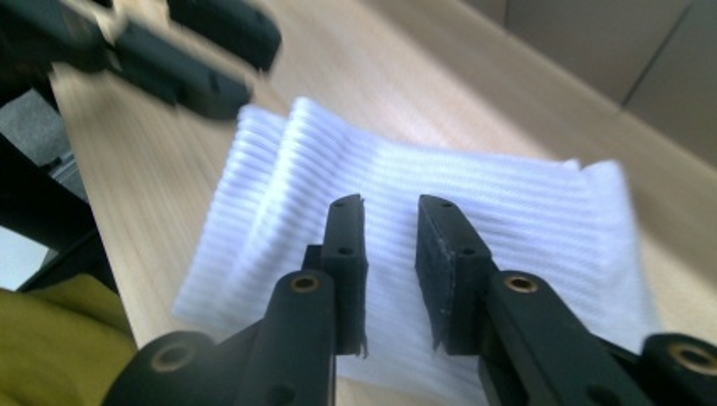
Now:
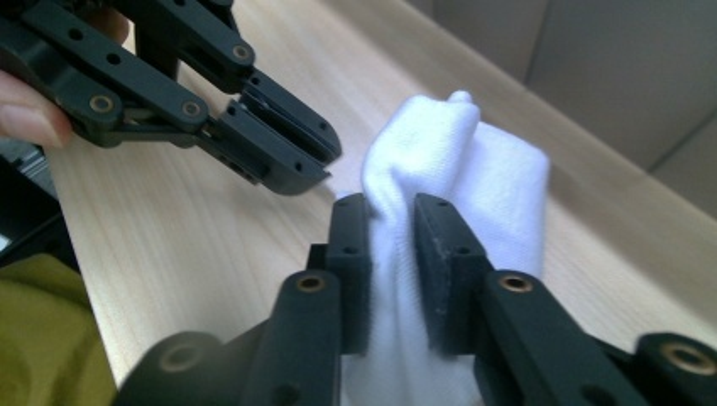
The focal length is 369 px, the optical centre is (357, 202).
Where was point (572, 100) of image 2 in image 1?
[687, 127]
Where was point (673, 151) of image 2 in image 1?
out of view
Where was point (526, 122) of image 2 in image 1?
[622, 150]
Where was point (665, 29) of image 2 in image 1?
out of view
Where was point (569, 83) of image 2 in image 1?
[687, 109]
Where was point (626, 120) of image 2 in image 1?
out of view
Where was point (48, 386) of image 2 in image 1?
out of view
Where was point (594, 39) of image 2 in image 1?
out of view
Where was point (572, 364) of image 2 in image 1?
on the gripper
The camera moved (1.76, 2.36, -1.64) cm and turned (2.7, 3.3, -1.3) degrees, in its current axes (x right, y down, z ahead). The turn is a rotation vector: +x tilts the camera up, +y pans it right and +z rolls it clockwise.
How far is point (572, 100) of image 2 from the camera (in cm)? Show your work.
Same point in image 1: (687, 127)
Lens distortion: small
Corrected for the turn = (687, 127) rotated by (-2.7, -3.3, 1.3) degrees = (650, 155)
Shift in x = 650 - 572 = 78 px
Pixels from centre = 650 - 357 = 293 px
Depth = (focal length × move right - pixels from centre × move ahead) / shift = (369 × 1.76 - 293 × (-1.64)) / 78 = (649.44 - (-480.52)) / 78 = 1129.96 / 78 = 14.5 cm
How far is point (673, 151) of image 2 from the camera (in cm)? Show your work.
Same point in image 1: out of view, so can't triangulate
Depth ≈ 12.0 cm
